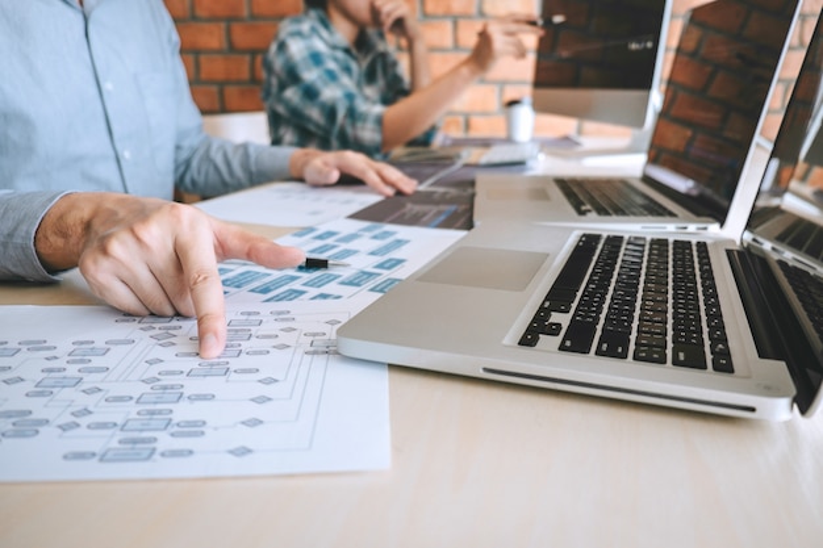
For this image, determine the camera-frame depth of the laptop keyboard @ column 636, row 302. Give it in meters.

I'd say 0.493 meters.

